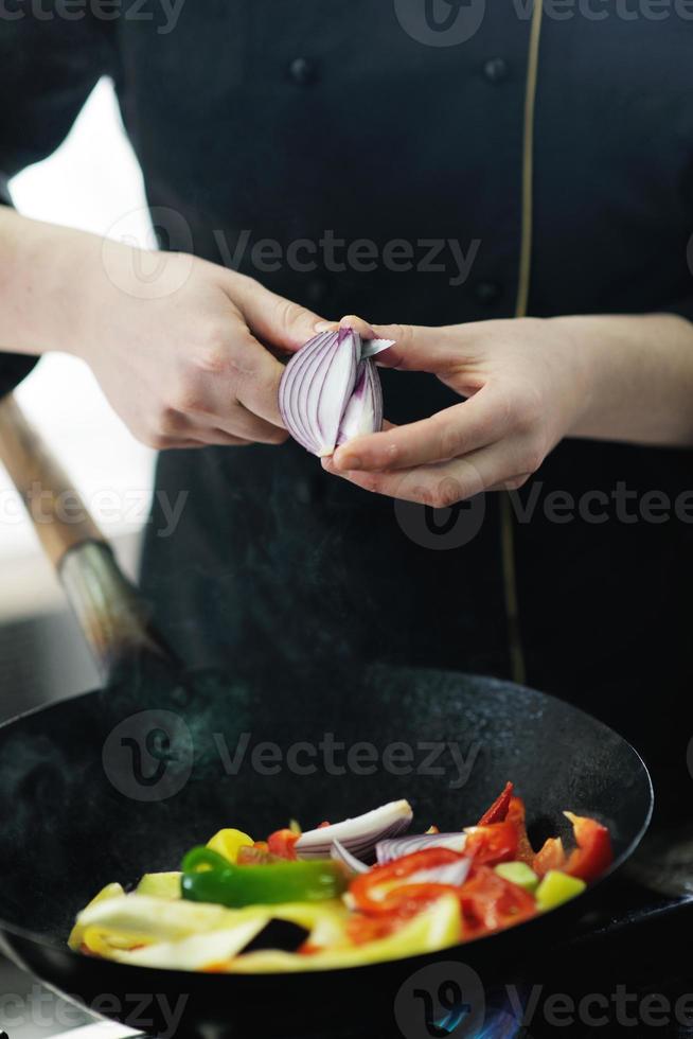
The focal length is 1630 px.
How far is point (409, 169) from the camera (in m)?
1.189
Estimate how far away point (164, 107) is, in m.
1.213
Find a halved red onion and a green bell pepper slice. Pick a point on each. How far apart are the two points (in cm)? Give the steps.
Halved red onion: at (332, 390), depth ≈ 89.2 cm
Green bell pepper slice: at (258, 881), depth ≈ 85.1 cm
Gap in the image plane ≈ 26.2 cm
Depth gap = 89.2 − 85.1 = 4.1 cm
Straight-line distance = √(gap in the image plane² + depth gap²) = √(26.2² + 4.1²) = 26.5 cm
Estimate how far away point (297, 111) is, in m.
1.185
